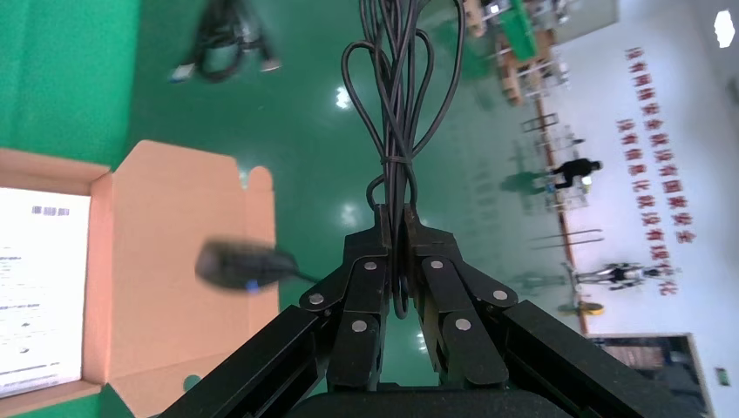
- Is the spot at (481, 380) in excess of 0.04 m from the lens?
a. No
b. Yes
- b.
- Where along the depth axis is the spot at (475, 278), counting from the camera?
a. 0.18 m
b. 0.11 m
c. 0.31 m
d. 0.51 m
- b.
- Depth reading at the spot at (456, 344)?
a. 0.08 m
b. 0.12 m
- a.
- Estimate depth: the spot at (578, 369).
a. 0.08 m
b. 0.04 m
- a.
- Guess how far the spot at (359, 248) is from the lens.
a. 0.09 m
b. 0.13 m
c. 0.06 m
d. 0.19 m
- b.
